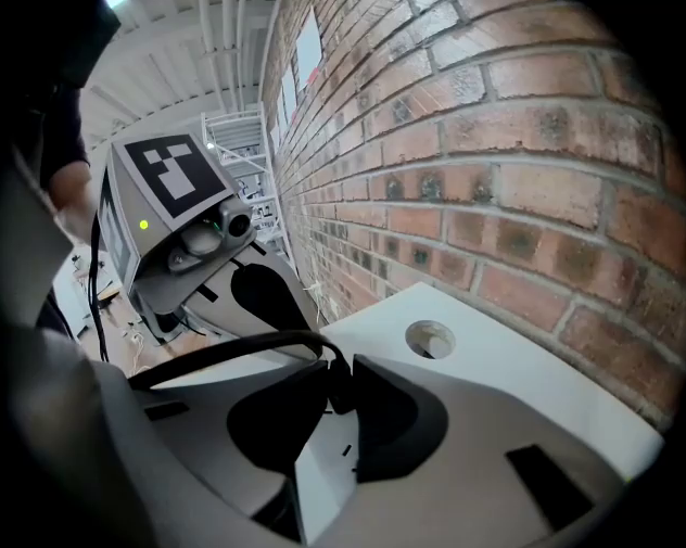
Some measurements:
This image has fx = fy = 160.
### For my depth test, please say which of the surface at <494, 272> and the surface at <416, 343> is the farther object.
surface at <416, 343>

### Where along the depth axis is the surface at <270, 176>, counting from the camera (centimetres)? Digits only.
136.7

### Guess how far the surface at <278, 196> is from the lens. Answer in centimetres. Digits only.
150.3

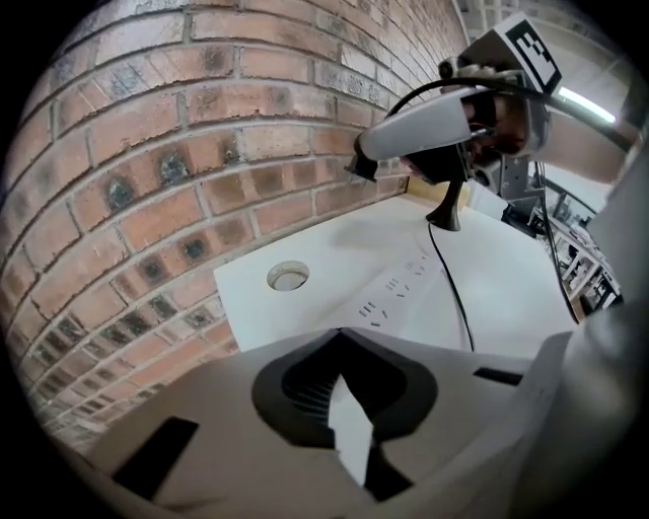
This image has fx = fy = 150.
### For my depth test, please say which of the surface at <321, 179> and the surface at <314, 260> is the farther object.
surface at <321, 179>

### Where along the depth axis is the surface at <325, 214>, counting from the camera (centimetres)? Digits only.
32.8

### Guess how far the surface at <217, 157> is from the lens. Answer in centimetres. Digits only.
14.6

